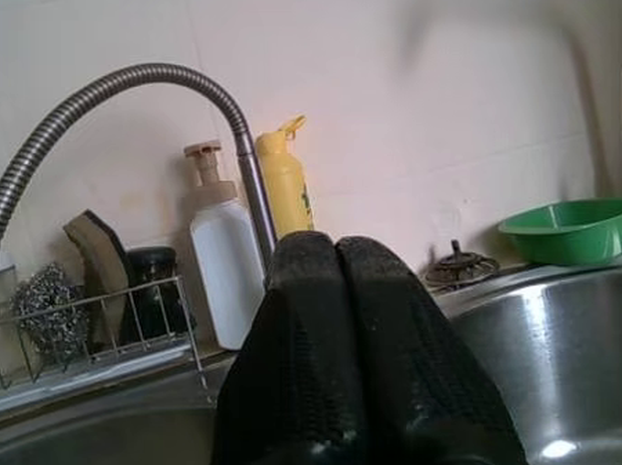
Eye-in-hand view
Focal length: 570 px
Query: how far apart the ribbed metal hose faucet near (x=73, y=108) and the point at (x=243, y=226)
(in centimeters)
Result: Straight-line distance, the ribbed metal hose faucet near (x=73, y=108) to the point at (x=243, y=226): 18.4 cm.
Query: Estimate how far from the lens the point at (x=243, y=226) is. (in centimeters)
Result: The point at (x=243, y=226) appears at a camera distance of 48.6 cm.
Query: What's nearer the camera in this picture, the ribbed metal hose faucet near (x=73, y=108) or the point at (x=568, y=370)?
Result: Comparing how far the ribbed metal hose faucet near (x=73, y=108) and the point at (x=568, y=370) are from the camera, the nearer is the ribbed metal hose faucet near (x=73, y=108).
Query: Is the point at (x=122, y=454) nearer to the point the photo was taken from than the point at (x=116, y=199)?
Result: Yep.
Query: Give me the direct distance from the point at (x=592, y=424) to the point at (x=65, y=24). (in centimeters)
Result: Measured in 3D, the distance from the point at (x=592, y=424) to the point at (x=65, y=24) is 59.6 cm.
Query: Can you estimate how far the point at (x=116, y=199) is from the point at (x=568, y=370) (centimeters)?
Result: The estimated distance from the point at (x=116, y=199) to the point at (x=568, y=370) is 44.0 cm.
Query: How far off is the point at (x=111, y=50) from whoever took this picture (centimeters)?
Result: The distance from the camera to the point at (x=111, y=50) comes out to 51.2 cm.
